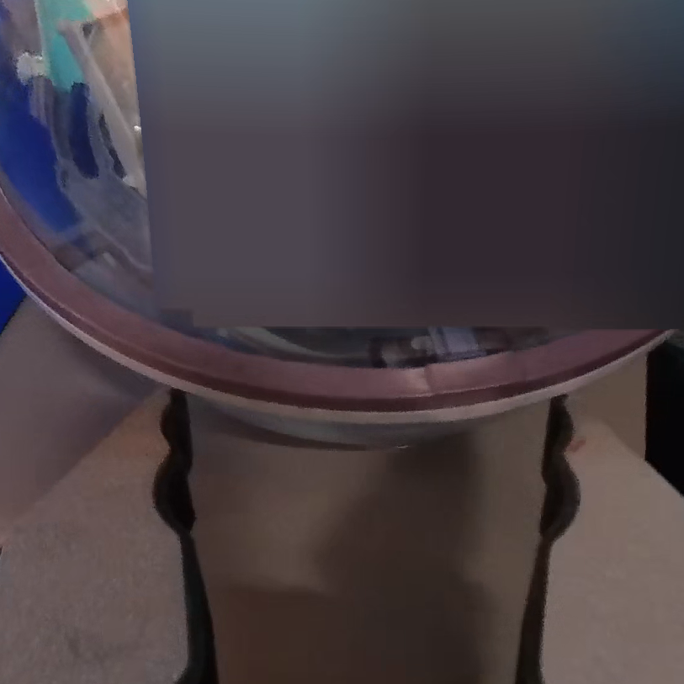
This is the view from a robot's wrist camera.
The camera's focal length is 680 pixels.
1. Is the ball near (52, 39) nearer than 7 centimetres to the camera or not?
Nope
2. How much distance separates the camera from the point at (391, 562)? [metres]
0.174 metres
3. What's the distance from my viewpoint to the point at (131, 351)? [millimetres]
108 millimetres
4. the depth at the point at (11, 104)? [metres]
0.110 metres
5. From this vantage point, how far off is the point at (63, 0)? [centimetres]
9.9 centimetres
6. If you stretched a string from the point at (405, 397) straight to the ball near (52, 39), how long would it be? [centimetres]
6.8 centimetres
